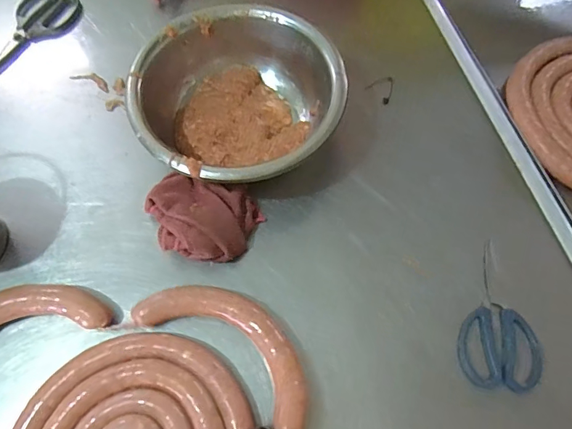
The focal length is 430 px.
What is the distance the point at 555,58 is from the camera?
69.9cm

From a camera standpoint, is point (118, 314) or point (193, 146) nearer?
point (118, 314)

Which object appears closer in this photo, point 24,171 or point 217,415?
point 217,415

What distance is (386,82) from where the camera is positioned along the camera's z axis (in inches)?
27.82

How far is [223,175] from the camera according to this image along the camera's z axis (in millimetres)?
531

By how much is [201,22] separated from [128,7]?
39.1 cm

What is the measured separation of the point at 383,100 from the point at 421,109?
0.200ft

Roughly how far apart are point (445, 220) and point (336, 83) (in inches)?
9.69

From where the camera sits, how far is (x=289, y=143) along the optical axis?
646mm

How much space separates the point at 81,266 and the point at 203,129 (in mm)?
256

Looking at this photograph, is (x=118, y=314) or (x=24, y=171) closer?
(x=118, y=314)

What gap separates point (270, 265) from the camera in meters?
0.594

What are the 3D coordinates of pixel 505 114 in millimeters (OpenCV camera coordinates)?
(334, -152, 655)

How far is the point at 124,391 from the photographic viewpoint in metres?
0.498

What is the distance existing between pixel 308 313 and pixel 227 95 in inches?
13.54

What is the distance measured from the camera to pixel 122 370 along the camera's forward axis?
1.658 feet

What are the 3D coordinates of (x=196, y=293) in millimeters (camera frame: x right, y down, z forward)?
(-113, 99, 540)

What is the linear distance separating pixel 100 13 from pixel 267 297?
2.348 ft

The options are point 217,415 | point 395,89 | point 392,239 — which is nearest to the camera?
point 217,415

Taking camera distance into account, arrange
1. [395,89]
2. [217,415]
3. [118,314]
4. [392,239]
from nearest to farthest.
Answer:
1. [217,415]
2. [118,314]
3. [392,239]
4. [395,89]

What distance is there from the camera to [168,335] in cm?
52.6

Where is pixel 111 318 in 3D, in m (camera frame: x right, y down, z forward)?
(-0.218, 0.131, 0.540)

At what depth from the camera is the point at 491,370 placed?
528 mm
